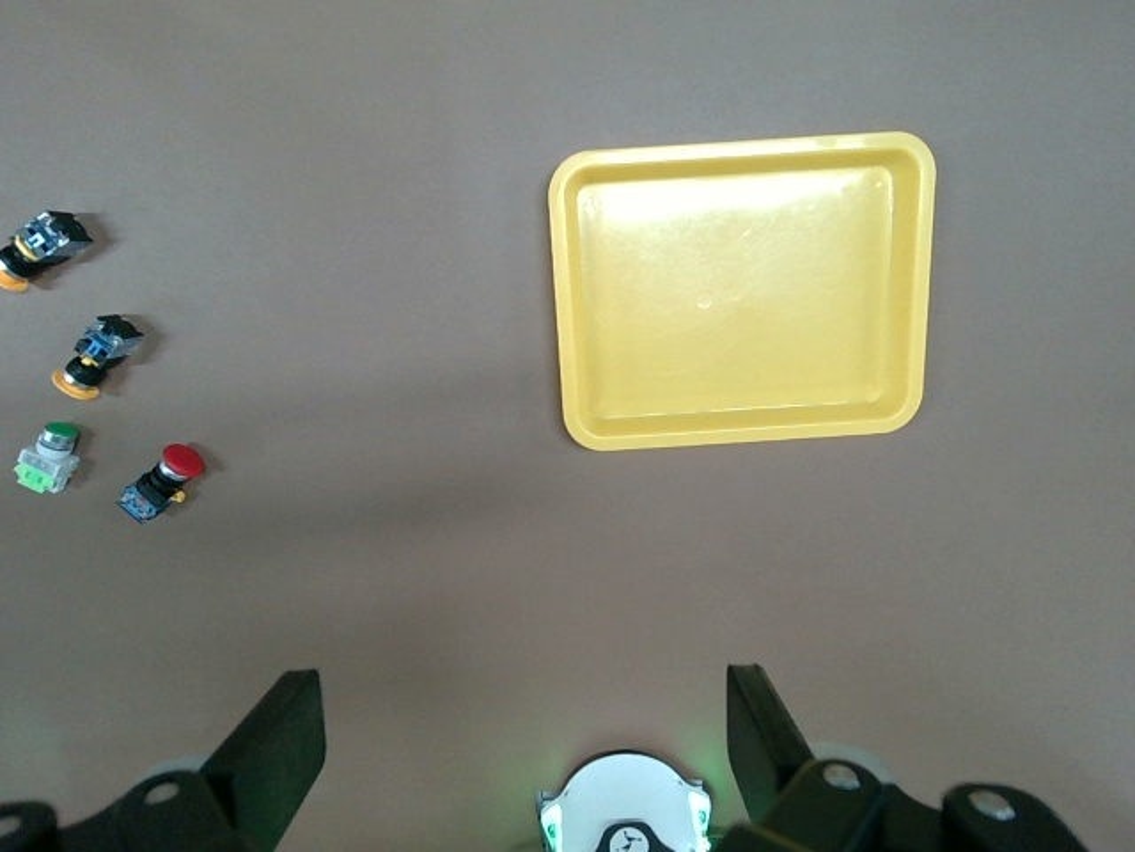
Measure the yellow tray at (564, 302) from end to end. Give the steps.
Actual size ~ 33.5 cm
Edge pixels: (555, 304), (930, 281)
Size in the image = sqrt((930 - 555)**2 + (304 - 281)**2) = 376 px
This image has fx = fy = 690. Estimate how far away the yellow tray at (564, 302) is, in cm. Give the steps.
Distance from the camera = focal length * actual size / size in the image = 690 * 33.5 / 376 = 61.5 cm
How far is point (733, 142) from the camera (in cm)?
58.9
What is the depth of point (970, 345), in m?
0.65
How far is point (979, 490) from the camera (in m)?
0.68
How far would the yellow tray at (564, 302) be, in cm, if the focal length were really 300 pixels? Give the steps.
Distance from the camera = focal length * actual size / size in the image = 300 * 33.5 / 376 = 26.7 cm
